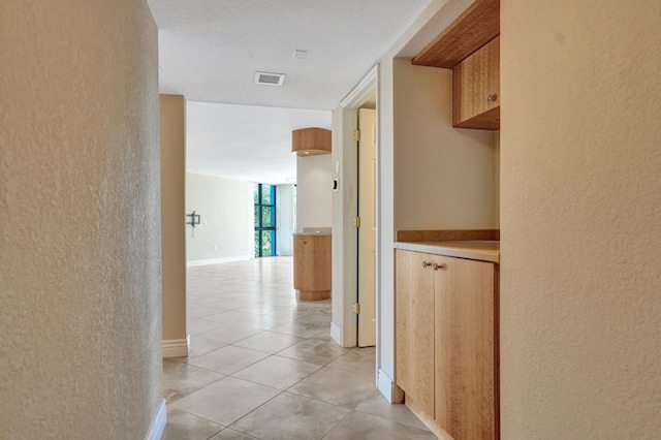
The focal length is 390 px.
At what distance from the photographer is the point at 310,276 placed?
5285 mm

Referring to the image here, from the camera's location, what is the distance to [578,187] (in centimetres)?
99

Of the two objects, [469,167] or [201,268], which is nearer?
[469,167]

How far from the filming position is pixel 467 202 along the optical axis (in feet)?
7.55

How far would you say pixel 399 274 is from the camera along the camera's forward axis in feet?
7.26

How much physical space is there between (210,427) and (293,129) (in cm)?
412

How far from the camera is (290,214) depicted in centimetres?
1274

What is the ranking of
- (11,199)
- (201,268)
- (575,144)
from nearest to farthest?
(11,199) → (575,144) → (201,268)

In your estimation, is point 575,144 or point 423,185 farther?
point 423,185

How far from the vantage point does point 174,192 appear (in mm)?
2996

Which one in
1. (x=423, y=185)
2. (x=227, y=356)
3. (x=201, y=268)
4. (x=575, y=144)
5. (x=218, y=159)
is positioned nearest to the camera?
(x=575, y=144)

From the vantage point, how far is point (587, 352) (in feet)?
3.16

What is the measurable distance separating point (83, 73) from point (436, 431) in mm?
2013

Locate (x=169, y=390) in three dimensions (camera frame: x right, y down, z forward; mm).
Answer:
(-991, 1054, 2406)

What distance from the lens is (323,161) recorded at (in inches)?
239

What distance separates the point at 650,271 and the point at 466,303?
0.80 meters

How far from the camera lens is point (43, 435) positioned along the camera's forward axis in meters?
0.80

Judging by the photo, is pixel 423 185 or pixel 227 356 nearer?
pixel 423 185

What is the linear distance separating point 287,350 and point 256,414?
1091 mm

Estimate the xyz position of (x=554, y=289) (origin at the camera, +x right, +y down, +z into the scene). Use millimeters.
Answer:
(613, 191, 1070)

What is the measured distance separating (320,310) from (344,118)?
245 cm

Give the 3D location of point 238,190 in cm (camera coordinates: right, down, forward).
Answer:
(-269, -86, 1136)

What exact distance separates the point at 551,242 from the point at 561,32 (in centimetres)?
57
